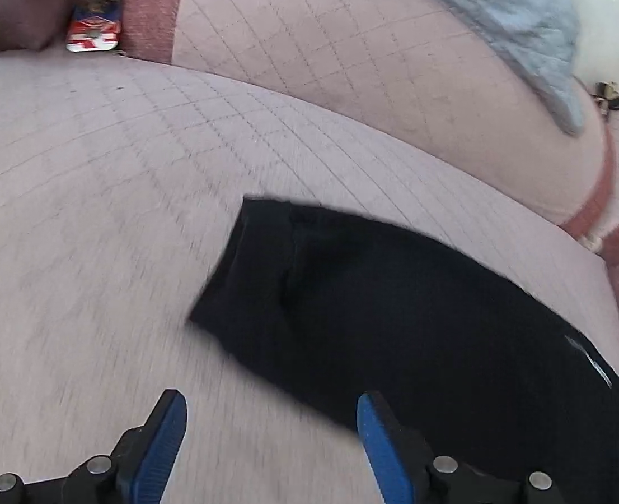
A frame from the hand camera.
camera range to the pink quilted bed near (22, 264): 150 mm
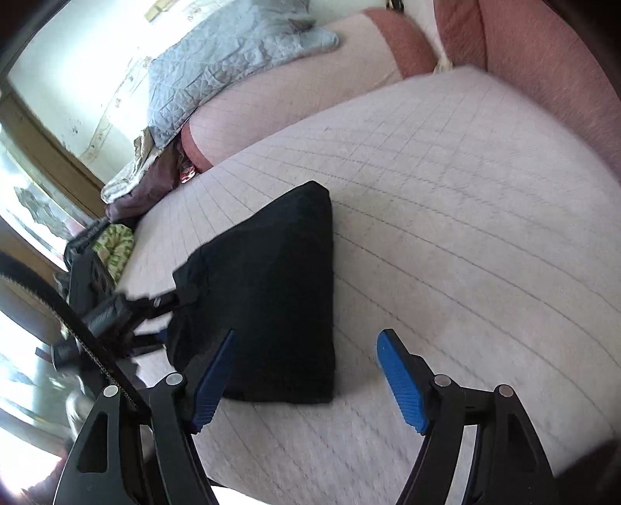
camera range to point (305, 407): 159 mm
